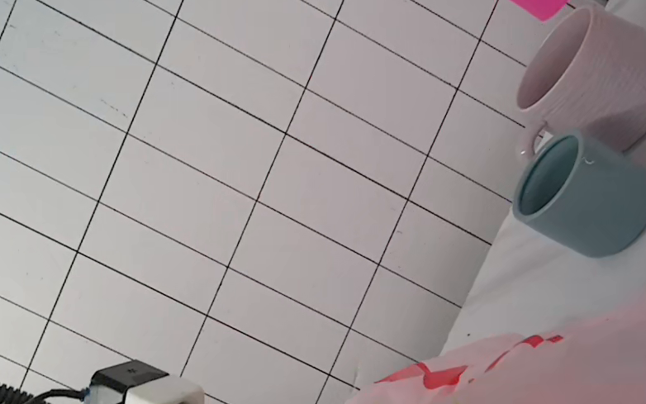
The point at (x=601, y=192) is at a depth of 0.44 m.
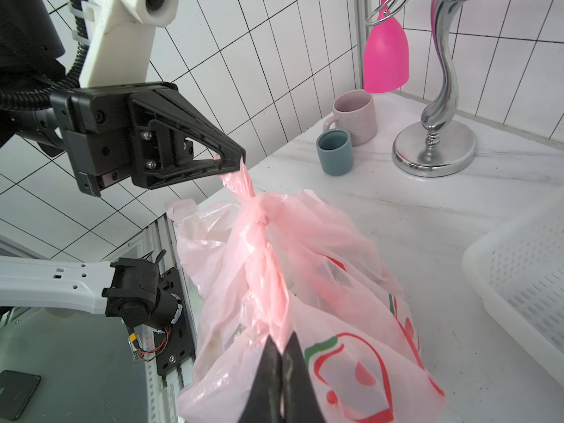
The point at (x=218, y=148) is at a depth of 0.18 m.
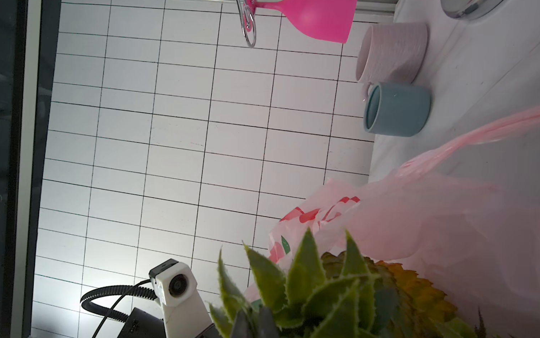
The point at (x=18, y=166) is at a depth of 1.43 m.
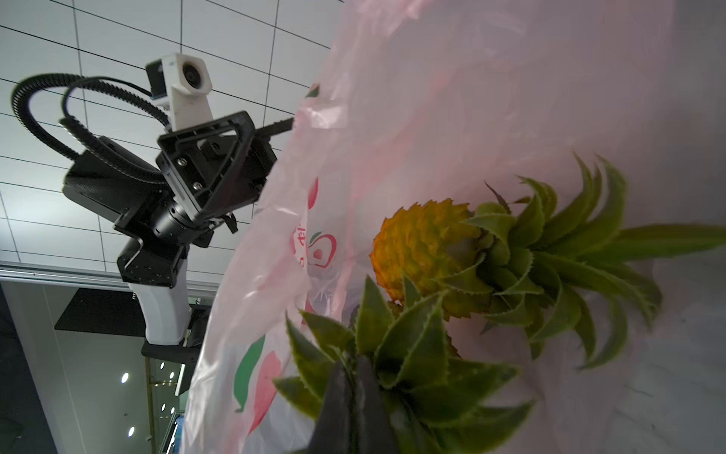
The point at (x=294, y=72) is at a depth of 0.55 m.
